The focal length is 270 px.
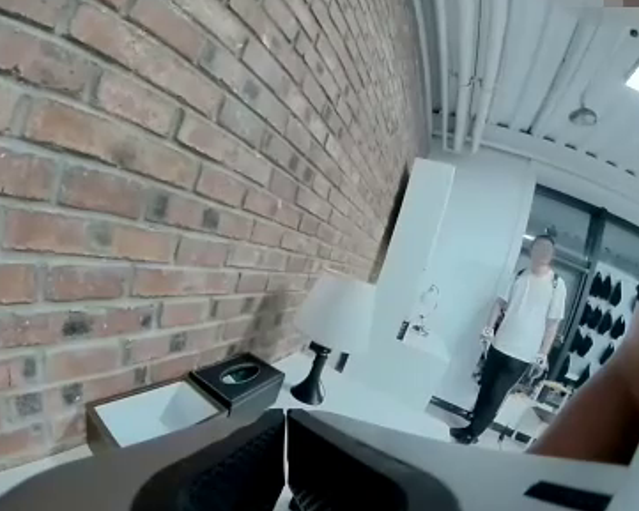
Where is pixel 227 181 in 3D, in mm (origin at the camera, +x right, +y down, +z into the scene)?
(-159, -133, 445)

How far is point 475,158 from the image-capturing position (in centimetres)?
257.5

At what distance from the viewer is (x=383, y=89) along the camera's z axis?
1.024 meters

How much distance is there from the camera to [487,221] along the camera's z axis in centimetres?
249.4

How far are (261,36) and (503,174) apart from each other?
2912 millimetres

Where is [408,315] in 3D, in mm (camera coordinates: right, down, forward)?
(567, 376, 1659)

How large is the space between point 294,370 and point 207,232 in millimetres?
608

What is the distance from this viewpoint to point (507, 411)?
2360 mm

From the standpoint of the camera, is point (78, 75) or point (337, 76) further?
point (337, 76)

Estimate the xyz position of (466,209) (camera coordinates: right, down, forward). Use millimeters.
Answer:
(1474, -467, 2563)

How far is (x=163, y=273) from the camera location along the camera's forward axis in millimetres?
374

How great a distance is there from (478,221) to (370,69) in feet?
7.169

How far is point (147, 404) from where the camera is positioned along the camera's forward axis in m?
0.350

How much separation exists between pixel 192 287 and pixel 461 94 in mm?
2160

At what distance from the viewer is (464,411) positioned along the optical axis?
93.31 inches

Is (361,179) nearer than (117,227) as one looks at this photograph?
No

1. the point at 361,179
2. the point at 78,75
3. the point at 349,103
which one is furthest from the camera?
the point at 361,179

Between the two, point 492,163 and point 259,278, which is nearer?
point 259,278

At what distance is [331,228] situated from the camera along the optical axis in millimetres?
954

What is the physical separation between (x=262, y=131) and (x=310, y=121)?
185 mm

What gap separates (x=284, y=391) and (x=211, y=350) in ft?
0.898

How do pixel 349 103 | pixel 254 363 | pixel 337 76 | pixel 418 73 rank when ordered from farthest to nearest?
pixel 418 73
pixel 349 103
pixel 337 76
pixel 254 363

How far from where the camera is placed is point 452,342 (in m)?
2.491
